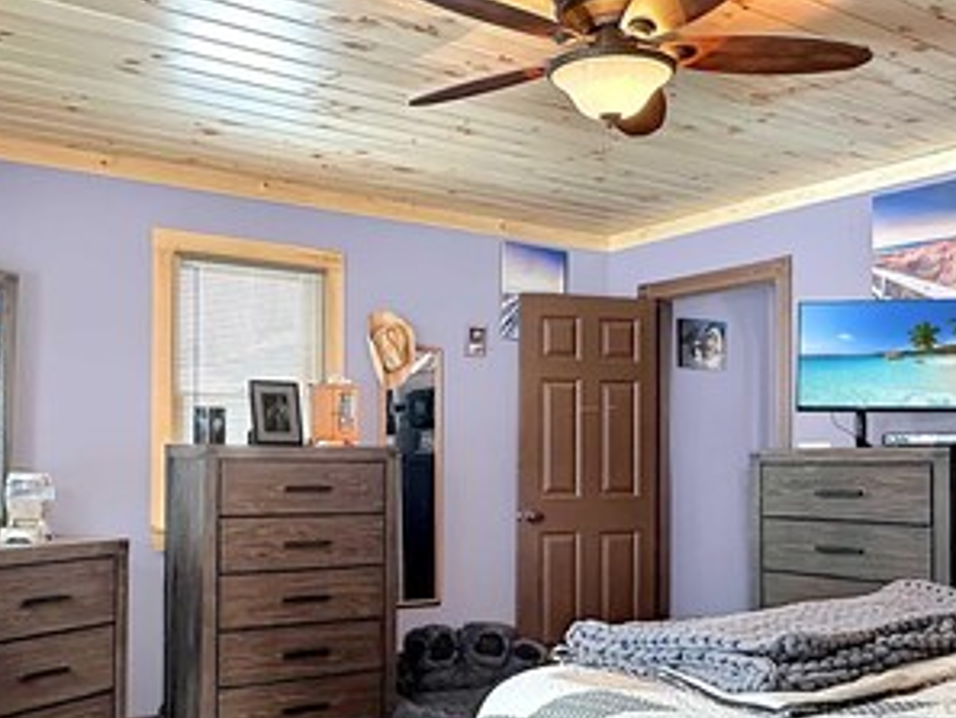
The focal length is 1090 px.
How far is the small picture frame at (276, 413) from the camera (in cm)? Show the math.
Endpoints: (276, 379), (276, 446)
True size ≈ 25.4 cm
Size in the image = 446 − 379 = 67 px
Distance = focal length × true size ÷ size in the image = 1090 × 25.4 ÷ 67 = 413.2 cm
